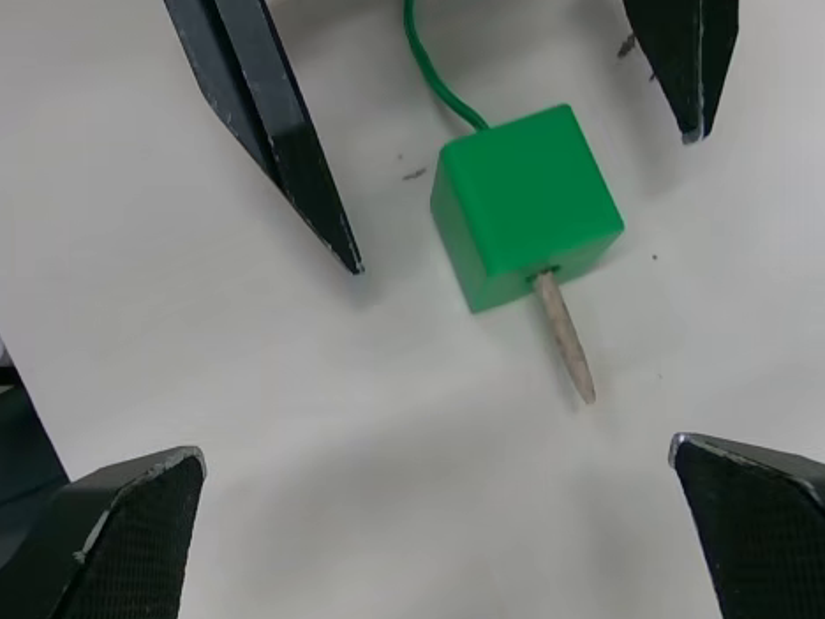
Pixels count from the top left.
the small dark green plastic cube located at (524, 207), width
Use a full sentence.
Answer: The width of the small dark green plastic cube located at (524, 207) is 35 mm.
